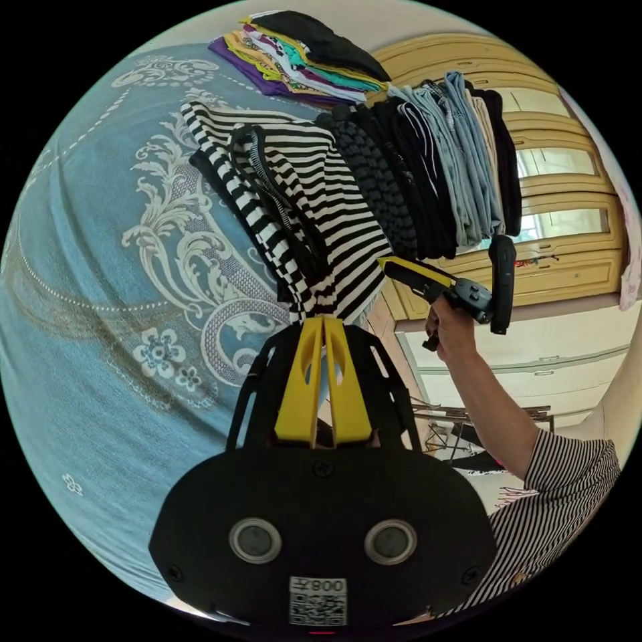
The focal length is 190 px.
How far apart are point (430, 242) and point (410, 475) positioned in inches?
19.07

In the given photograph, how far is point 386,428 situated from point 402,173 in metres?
0.448

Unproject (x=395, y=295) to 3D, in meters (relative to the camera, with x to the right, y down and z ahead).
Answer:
(0.644, -0.274, 1.597)

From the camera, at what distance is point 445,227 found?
351 millimetres

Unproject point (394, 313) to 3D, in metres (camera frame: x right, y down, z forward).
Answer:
(0.690, -0.129, 1.740)

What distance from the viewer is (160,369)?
11.1 centimetres

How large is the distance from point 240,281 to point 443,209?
1.464ft

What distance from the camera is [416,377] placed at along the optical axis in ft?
7.234

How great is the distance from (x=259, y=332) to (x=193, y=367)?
0.069 metres

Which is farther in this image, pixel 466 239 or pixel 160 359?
pixel 466 239

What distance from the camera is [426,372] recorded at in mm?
2155

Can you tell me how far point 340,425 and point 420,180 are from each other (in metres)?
0.465

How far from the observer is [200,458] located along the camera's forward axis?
0.116 m

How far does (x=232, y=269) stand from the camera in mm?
162

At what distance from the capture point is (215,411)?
0.135 meters

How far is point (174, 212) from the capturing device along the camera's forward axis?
121 mm

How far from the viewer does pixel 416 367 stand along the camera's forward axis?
2.121m

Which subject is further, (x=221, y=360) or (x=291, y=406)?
(x=221, y=360)

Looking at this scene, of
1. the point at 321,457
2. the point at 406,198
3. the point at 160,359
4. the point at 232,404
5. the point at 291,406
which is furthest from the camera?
the point at 406,198

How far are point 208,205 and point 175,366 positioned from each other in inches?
6.03

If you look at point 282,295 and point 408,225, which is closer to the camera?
point 282,295

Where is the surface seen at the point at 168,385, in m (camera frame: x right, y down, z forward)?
(-0.121, 0.046, 0.113)

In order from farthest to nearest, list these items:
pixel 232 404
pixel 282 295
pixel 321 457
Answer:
pixel 282 295
pixel 232 404
pixel 321 457
